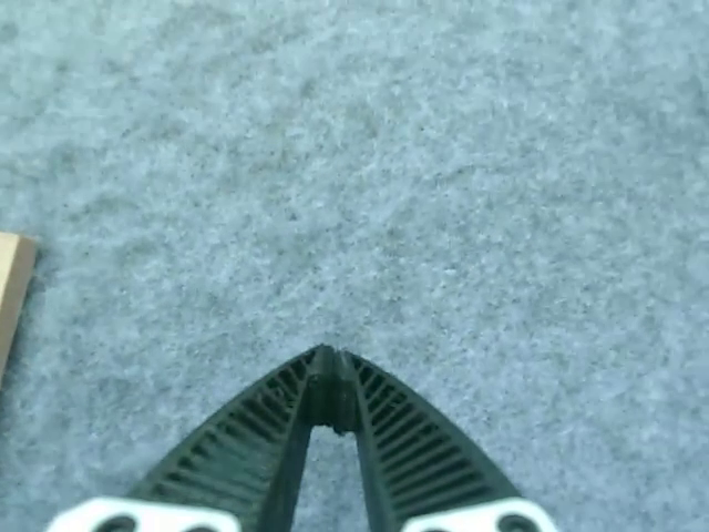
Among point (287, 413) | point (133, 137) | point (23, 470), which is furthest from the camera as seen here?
point (133, 137)

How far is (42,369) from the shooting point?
141 mm

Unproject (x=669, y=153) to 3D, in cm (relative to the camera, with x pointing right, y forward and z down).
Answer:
(9.4, 15.6, -3.5)

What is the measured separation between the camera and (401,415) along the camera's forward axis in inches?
4.03

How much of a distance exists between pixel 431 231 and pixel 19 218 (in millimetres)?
125

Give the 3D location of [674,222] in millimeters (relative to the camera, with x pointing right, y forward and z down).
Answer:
(92, 151, -13)

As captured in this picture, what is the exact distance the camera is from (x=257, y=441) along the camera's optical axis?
9.2 centimetres

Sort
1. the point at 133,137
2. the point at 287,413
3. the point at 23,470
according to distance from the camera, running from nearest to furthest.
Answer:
the point at 287,413 < the point at 23,470 < the point at 133,137

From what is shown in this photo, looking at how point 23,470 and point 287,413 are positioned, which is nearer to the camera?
point 287,413

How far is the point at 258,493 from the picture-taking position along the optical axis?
0.264 feet

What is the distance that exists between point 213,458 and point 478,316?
0.279ft

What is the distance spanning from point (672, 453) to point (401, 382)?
0.084m

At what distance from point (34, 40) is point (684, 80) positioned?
8.38 inches

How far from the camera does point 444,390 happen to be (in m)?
0.141

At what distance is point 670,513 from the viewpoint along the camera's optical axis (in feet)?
0.438

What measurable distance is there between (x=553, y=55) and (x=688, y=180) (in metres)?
0.057

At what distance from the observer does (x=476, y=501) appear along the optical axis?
0.261ft

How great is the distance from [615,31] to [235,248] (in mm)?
142

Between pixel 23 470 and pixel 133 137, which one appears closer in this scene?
pixel 23 470

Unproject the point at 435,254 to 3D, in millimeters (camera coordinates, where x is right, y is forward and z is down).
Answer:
(20, 149, -4)

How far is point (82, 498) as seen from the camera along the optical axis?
0.438 feet

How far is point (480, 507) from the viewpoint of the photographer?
78 millimetres
